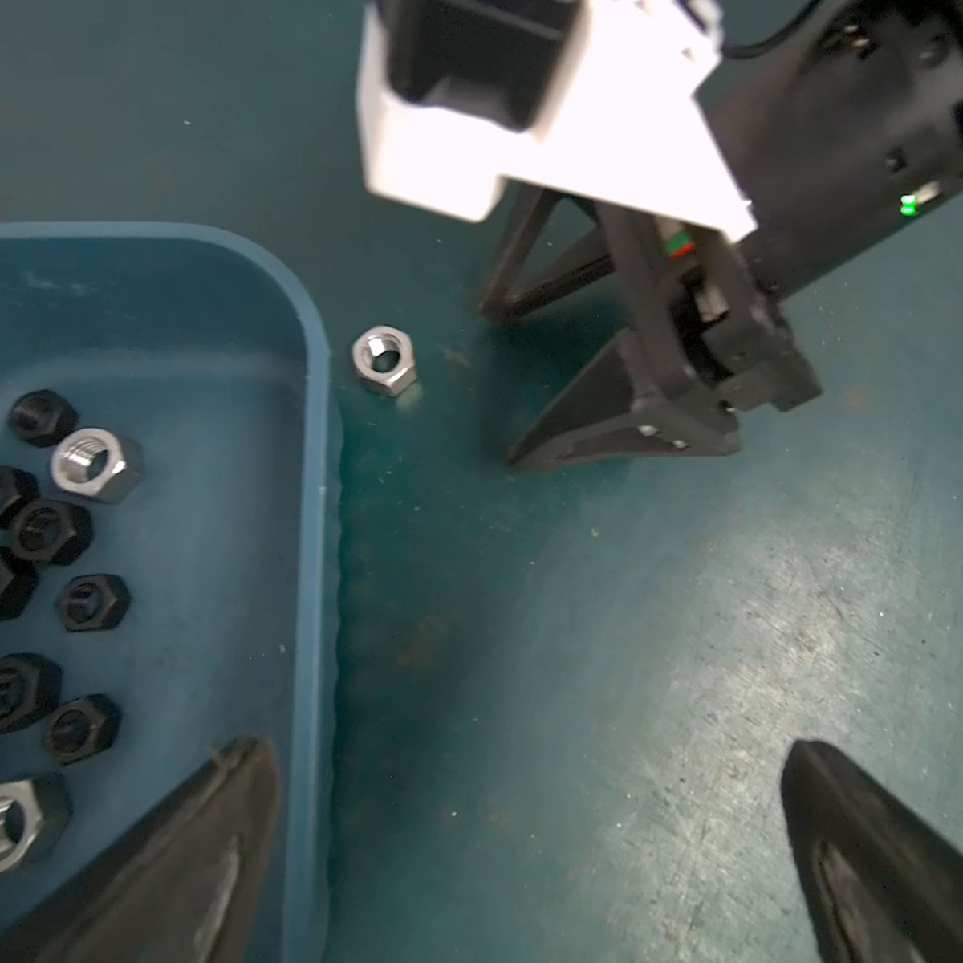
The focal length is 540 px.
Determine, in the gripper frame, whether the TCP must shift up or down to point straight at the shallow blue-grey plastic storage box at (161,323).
Up

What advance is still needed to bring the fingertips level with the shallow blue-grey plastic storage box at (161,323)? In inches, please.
Approximately 5.4 in

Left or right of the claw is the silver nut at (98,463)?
Left

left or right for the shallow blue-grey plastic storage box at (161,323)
Left

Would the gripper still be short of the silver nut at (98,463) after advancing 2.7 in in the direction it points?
Yes

